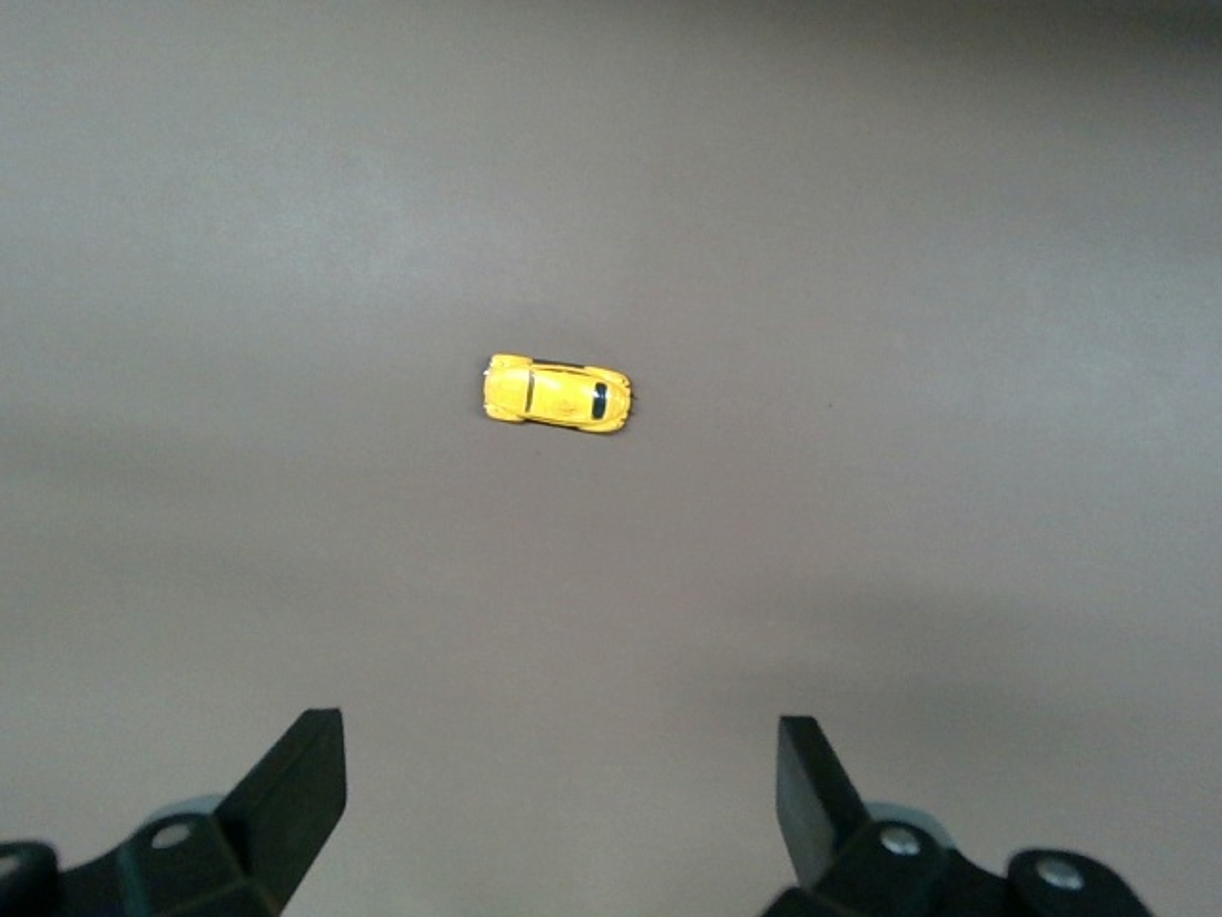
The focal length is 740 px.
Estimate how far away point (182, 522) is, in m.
0.58
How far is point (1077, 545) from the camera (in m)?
0.55
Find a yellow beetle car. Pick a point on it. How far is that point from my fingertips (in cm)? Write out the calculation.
Where the fingertips would meet: at (567, 730), depth ≈ 16.4 cm
Yellow beetle car: at (575, 396), depth ≈ 52.2 cm
Ahead = object depth - fingertip depth = 52.2 - 16.4 = 35.8 cm
Right of the fingertips ≈ -1.8 cm
Down from the fingertips ≈ -10.6 cm
Distance = √(ahead² + right² + down²) = √(35.8² + (-1.8)² + (-10.6)²) = 37.4 cm
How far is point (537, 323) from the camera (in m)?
0.55
